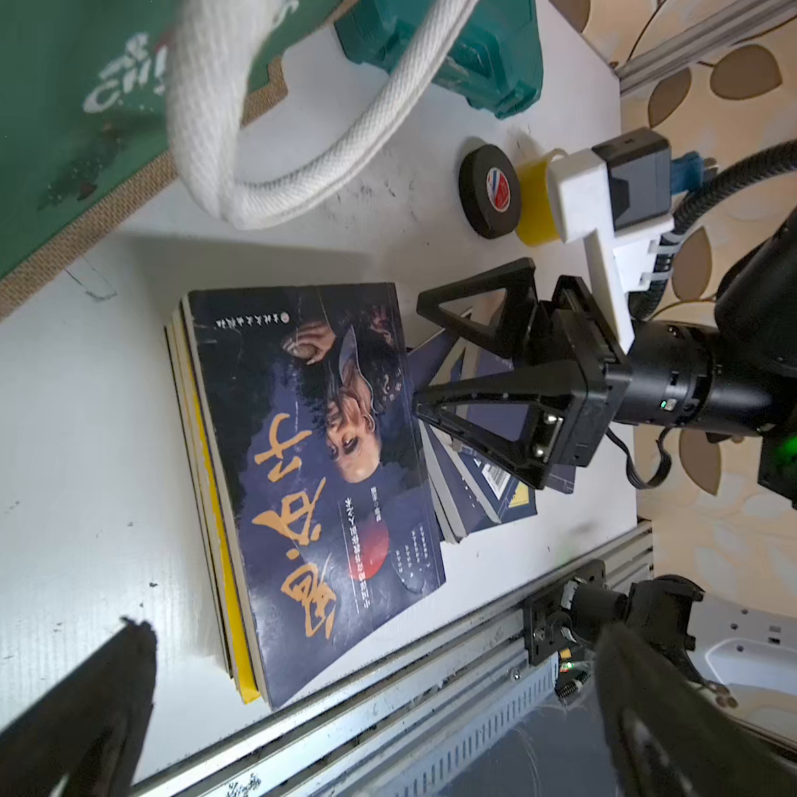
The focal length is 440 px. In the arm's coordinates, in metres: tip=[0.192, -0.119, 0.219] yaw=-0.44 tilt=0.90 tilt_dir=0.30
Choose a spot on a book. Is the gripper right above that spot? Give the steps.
Book: at (300, 374)
Going straight down, the gripper lands at: (122, 521)
Error right in the image ≈ 0.074 m
Error up in the image ≈ 0.077 m
Image right, in the arm's axes = (cos(yaw), sin(yaw)) = (cos(-0.44), sin(-0.44)) = (0.905, -0.426)
Image up, in the arm's axes = (-sin(yaw), cos(yaw)) = (0.426, 0.905)
Move = error right × image right + error up × image up = 0.074 × (0.905, -0.426) + 0.077 × (0.426, 0.905) = (0.100, 0.038) m
Goal = tip + move = (0.192, -0.119) + (0.100, 0.038) = (0.292, -0.081) m
Distance to move = √(0.100² + 0.038²) = 0.107 m
Lined up (within 0.02 m)? 0.107 ≥ 0.02, so no
